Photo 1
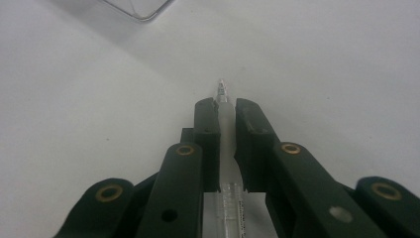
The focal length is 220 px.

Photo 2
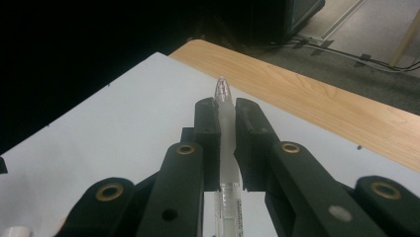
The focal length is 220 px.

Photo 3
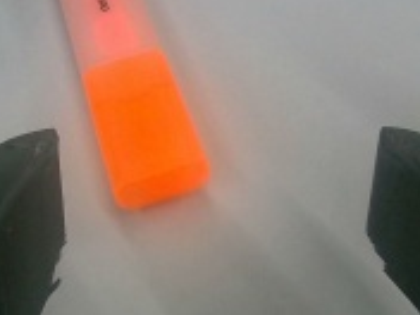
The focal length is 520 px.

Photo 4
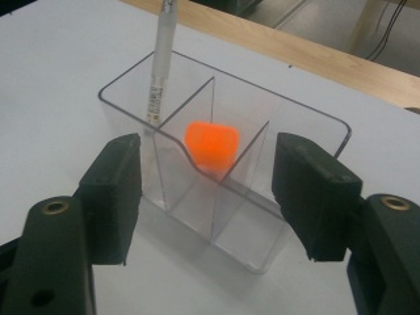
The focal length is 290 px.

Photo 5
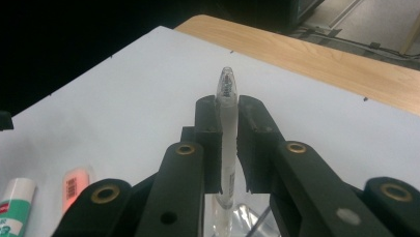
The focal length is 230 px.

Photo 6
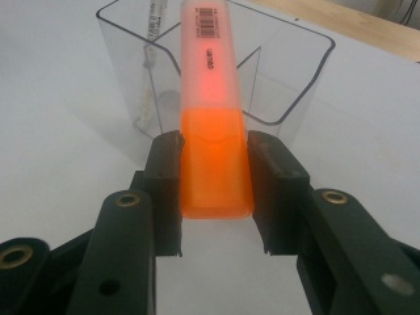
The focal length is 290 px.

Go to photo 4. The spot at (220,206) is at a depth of 6.4 inches.
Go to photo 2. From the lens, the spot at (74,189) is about 11.0 inches away.
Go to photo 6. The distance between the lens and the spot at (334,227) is 2.5 inches.
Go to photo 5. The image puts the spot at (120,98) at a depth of 13.5 inches.
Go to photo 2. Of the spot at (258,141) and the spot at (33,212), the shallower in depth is the spot at (258,141).
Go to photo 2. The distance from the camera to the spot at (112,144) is 12.6 inches.
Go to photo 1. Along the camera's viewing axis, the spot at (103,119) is 4.6 inches out.
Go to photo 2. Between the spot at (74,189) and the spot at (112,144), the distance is 3.0 inches.
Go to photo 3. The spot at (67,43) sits 6.6 inches from the camera.
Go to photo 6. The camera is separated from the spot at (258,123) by 5.4 inches.
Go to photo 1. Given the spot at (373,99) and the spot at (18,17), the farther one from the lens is the spot at (18,17).
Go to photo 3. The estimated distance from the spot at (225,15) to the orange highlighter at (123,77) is 2.0 inches.
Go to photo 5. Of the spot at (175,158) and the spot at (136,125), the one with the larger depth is the spot at (136,125).
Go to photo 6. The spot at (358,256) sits 2.2 inches from the camera.
